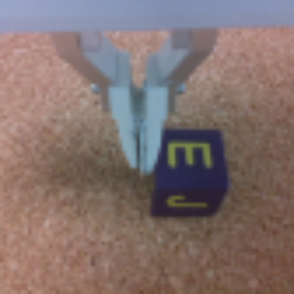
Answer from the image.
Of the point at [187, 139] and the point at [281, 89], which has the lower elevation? the point at [281, 89]
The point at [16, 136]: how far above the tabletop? about 0.0 cm
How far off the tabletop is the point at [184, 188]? about 4.0 cm
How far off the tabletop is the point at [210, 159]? about 4.3 cm
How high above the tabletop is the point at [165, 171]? about 4.2 cm
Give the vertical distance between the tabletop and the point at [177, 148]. about 4.3 cm
